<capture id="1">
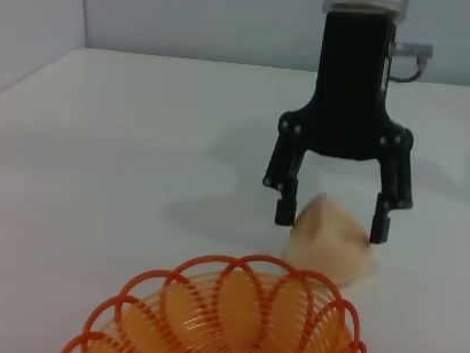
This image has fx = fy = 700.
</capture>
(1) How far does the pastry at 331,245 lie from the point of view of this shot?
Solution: Around 427 mm.
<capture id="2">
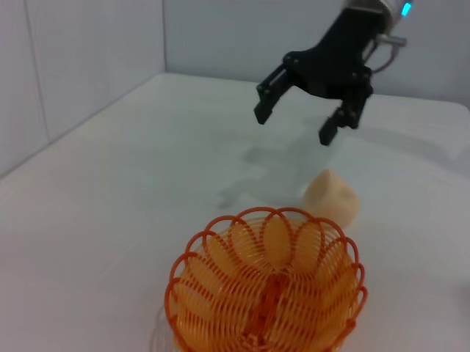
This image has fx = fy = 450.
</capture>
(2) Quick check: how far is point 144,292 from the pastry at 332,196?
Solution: Around 194 mm.
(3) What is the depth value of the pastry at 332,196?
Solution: Around 428 mm.
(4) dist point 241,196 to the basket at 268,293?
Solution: Around 180 mm.
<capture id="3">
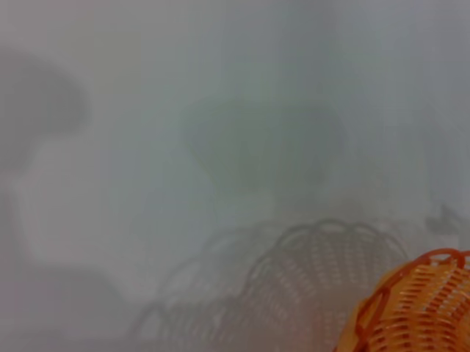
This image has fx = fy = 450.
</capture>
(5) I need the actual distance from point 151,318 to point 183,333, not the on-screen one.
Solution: Around 18 mm.
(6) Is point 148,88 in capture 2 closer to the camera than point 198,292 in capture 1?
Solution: No.
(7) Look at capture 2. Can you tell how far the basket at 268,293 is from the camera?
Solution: Around 338 mm.
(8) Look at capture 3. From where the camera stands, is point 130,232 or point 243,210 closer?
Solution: Point 130,232.
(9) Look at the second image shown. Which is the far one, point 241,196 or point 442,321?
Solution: Point 241,196.
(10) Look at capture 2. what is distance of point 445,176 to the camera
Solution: Around 567 mm.
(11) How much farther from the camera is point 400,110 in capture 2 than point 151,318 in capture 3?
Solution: 575 mm.
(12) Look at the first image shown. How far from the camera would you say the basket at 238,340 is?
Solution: Around 367 mm.
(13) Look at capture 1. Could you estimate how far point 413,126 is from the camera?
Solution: Around 721 mm.
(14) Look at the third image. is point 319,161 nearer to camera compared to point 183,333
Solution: No.
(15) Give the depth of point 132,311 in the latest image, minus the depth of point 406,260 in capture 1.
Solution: -296 mm.
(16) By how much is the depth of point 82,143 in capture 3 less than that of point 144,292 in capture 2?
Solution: 175 mm.
